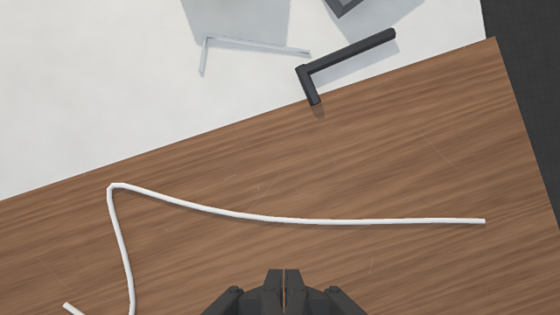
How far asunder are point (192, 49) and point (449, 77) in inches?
7.55

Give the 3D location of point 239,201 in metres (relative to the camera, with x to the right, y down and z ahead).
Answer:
(-0.030, 0.033, 0.231)

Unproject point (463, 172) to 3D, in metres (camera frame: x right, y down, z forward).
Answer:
(0.136, 0.011, 0.231)

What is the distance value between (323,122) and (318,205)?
0.201 ft

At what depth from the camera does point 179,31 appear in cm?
23.2

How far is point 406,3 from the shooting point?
232 mm

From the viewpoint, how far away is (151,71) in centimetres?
23.2

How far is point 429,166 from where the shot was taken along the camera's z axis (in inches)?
9.10

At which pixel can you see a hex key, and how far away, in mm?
(338, 58), 223 mm

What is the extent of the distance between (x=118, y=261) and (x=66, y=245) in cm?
4.0

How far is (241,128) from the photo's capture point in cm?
23.1

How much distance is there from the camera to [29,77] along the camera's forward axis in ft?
0.759

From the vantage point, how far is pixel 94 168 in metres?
0.231

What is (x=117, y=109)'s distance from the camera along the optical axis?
0.232 metres

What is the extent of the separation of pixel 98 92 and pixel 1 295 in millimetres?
167
